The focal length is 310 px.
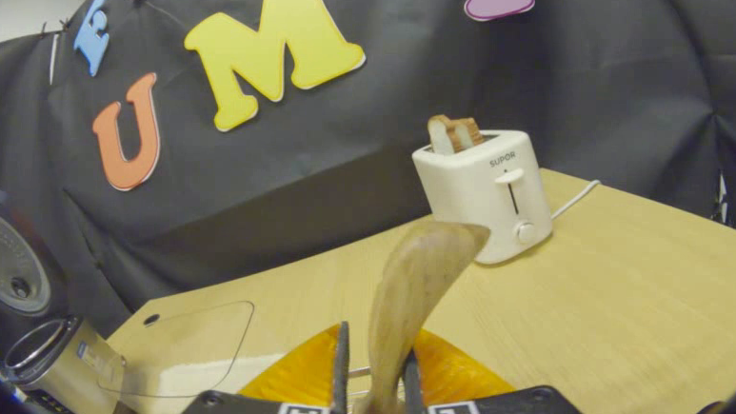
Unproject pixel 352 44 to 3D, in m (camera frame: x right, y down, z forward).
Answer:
(-0.026, -0.341, 0.507)

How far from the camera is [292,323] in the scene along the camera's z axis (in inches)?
16.76

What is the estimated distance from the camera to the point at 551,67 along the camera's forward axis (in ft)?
1.623

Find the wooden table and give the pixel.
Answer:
(634,317)

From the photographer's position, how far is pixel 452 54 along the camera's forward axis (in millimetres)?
497

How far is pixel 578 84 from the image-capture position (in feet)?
1.648

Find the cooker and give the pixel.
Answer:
[68, 384]

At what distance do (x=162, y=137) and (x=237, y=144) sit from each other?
23.5cm

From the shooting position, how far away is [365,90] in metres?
0.536

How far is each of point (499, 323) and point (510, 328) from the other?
17 millimetres

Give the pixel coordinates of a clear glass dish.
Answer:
[177,360]

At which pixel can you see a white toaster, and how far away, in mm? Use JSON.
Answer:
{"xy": [487, 194], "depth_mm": 371}

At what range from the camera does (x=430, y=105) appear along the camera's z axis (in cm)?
54.1

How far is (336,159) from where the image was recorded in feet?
1.937

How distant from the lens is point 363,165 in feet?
1.949

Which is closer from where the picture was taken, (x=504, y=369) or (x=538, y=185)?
(x=504, y=369)

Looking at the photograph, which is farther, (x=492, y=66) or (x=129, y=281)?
(x=129, y=281)

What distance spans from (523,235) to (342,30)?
1.646ft

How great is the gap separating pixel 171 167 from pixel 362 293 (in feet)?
1.845

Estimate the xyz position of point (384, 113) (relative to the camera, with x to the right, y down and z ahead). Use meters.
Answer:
(0.030, -0.194, 0.549)

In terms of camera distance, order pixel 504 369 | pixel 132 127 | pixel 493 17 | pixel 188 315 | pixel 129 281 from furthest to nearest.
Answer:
pixel 129 281
pixel 132 127
pixel 188 315
pixel 493 17
pixel 504 369
